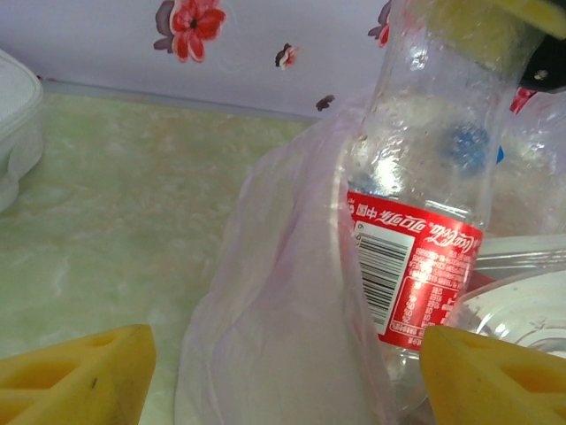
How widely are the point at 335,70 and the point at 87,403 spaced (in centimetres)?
63.1

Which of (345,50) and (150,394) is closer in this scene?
(150,394)

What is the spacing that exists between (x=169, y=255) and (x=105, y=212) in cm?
8.5

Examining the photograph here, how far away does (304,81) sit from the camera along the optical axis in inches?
24.08

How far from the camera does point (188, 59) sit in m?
0.50

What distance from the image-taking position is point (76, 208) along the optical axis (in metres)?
0.37

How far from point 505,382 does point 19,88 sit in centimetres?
40.3

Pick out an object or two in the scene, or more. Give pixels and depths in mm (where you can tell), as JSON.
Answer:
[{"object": "red-label bottle", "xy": [419, 258], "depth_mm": 124}, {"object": "bag", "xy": [265, 328]}]

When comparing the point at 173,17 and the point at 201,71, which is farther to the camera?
the point at 201,71

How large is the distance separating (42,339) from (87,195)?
0.16 meters

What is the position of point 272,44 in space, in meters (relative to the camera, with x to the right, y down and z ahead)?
(-0.016, -0.254, 0.526)

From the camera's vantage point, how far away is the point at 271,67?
563 mm

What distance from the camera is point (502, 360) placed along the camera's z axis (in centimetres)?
7.1

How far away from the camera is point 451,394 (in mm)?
81

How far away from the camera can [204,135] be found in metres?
0.52

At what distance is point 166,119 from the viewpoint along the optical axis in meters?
0.50

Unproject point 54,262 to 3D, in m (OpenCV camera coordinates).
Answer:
(-0.224, 0.049, 0.337)

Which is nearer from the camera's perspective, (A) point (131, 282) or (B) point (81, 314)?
(B) point (81, 314)
